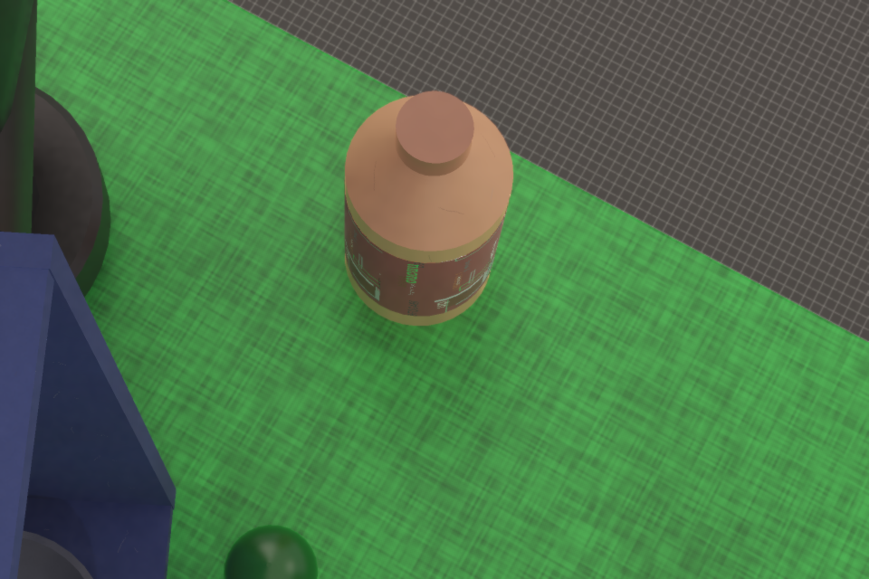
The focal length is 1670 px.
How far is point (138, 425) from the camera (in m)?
0.603
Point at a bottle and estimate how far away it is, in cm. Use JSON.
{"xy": [424, 207], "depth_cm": 65.7}
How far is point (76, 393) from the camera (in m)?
0.545
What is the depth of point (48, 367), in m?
0.516
